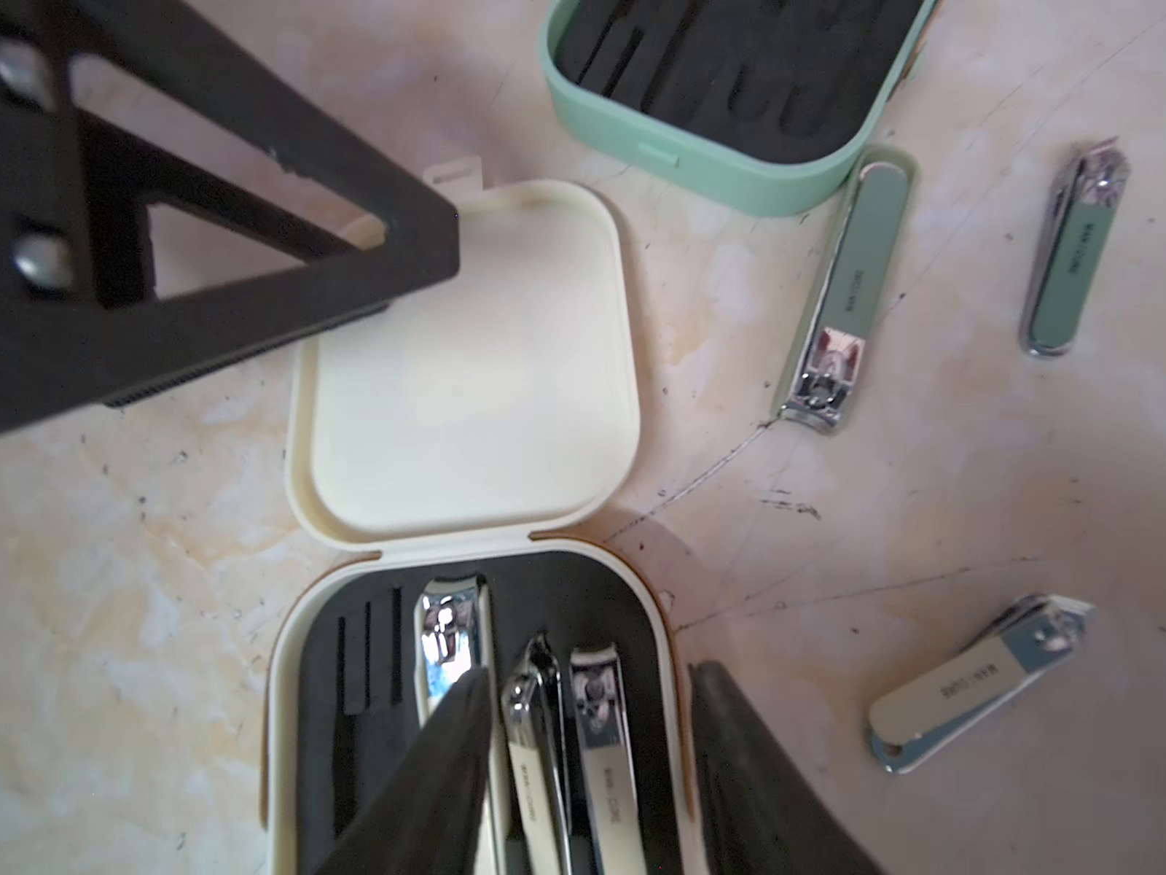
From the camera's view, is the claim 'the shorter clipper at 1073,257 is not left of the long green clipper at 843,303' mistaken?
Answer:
no
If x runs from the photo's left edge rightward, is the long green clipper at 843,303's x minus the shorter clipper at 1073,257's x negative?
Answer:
yes
